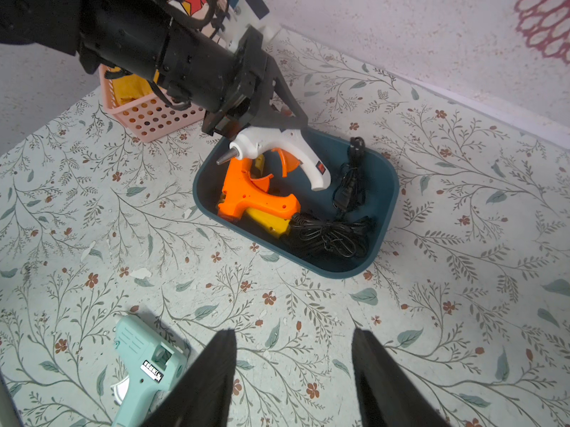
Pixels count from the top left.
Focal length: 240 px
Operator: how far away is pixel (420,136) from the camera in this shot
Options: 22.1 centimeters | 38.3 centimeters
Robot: 38.3 centimeters
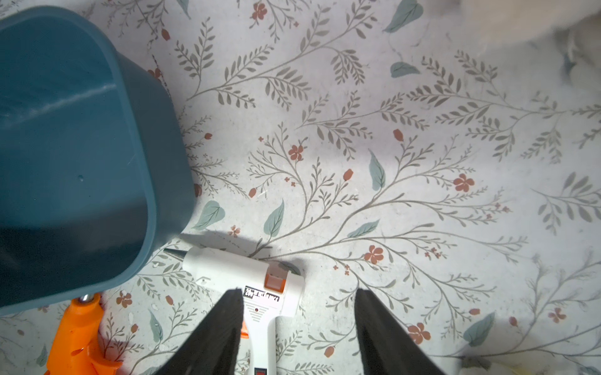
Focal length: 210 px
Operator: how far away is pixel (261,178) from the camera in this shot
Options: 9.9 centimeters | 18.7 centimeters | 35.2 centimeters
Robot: 18.7 centimeters
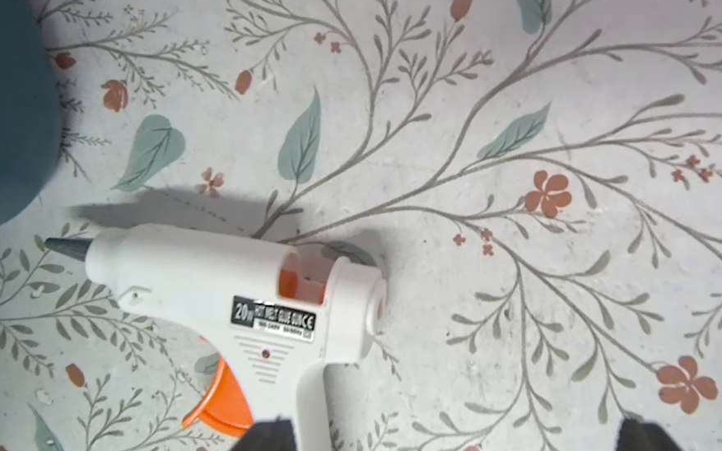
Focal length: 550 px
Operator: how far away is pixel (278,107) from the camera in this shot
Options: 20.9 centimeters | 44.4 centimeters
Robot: 20.9 centimeters
